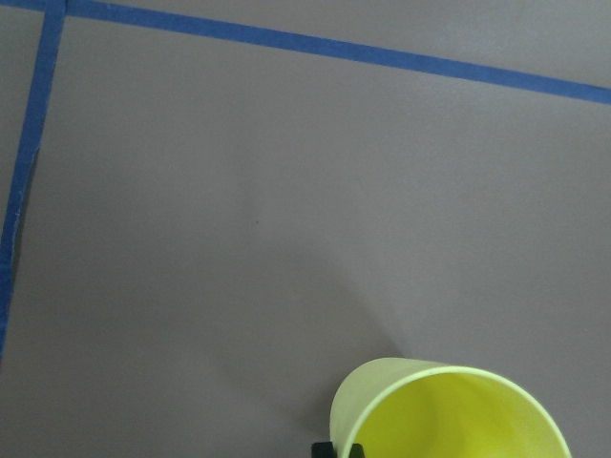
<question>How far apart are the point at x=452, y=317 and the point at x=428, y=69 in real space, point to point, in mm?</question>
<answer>138</answer>
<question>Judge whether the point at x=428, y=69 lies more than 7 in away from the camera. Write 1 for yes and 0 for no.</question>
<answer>1</answer>
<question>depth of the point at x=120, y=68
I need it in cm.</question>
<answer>22.9</answer>
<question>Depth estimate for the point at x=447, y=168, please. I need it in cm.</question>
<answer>24.5</answer>
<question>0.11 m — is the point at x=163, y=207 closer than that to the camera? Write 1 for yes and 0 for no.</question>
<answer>0</answer>
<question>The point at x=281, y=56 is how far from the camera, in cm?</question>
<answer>24.0</answer>
